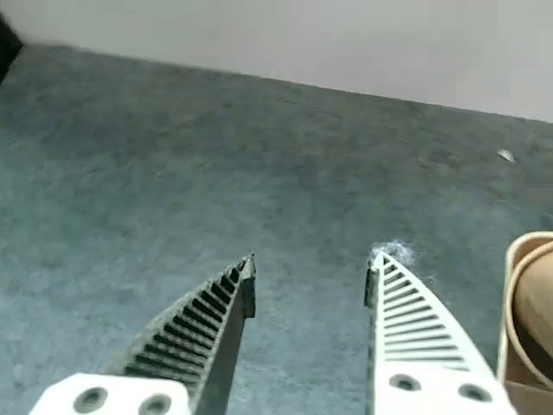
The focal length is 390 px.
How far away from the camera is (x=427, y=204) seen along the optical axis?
36.7 cm

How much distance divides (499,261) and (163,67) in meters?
0.406

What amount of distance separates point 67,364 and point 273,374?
174 millimetres

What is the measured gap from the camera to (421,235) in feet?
1.164

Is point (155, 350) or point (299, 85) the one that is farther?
point (299, 85)

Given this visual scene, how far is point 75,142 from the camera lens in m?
0.422

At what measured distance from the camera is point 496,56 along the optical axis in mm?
356

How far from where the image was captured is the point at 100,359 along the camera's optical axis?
33.0 centimetres

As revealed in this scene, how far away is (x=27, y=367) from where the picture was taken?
0.331 metres

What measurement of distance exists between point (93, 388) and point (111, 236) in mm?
324

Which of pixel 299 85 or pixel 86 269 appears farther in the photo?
pixel 299 85

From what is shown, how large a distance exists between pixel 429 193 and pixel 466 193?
0.112 feet

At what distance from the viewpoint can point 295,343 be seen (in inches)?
12.75

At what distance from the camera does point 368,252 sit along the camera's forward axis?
351 millimetres

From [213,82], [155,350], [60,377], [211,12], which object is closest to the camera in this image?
[155,350]

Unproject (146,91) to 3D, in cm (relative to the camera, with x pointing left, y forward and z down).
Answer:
(14.8, 44.5, -13.2)

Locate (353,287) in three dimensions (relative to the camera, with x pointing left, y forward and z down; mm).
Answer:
(-67, 339, 70)

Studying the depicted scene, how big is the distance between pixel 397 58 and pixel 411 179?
11.9cm

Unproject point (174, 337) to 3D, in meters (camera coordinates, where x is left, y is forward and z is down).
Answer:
(0.025, 0.094, 0.031)

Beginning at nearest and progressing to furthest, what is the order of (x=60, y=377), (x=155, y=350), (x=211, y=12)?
1. (x=155, y=350)
2. (x=60, y=377)
3. (x=211, y=12)

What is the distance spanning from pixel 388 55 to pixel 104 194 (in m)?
0.313

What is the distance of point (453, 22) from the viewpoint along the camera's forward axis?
337 mm

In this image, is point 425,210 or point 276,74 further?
point 276,74
